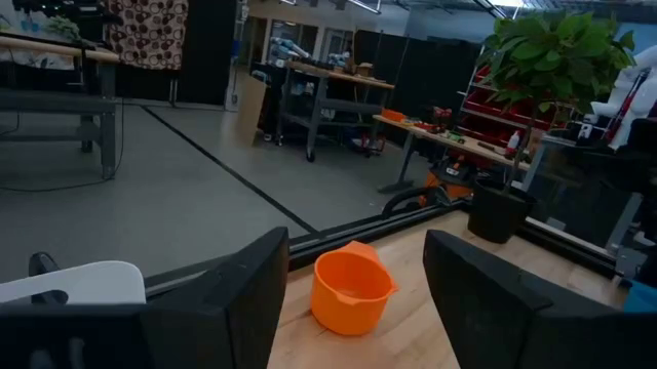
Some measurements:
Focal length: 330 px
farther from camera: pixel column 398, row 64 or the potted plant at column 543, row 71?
pixel column 398, row 64
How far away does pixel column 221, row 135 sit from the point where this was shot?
13.3 feet
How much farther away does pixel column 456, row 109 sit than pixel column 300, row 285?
12.0 feet
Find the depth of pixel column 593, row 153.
1.6 feet
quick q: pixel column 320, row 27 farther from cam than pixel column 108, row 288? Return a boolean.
true
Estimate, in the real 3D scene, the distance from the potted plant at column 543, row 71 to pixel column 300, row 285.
1.6 feet
